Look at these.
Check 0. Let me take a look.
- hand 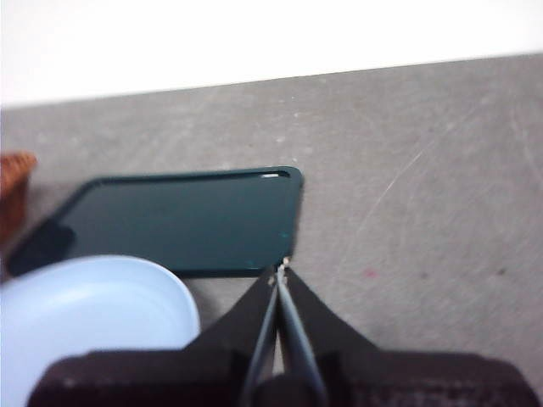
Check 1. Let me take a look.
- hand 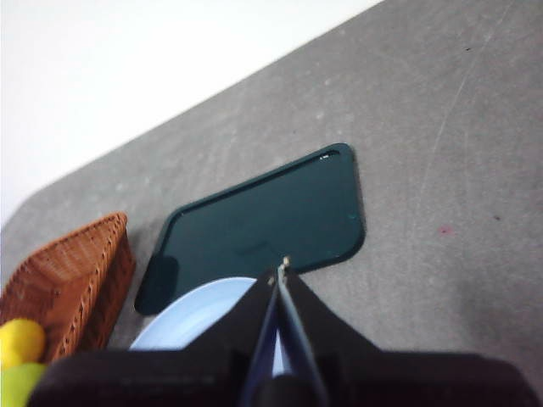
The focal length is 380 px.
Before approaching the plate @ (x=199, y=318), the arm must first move 7.3 centimeters to the left and 15.6 centimeters down.
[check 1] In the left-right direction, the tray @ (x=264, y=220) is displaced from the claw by 1.5 centimeters to the left.
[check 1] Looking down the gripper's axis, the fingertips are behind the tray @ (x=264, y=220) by 27.1 centimeters.
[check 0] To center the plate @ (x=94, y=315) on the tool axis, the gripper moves 14.1 centimeters to the left and 11.5 centimeters down.
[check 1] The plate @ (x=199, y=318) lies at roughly 35.4 centimeters from the camera.
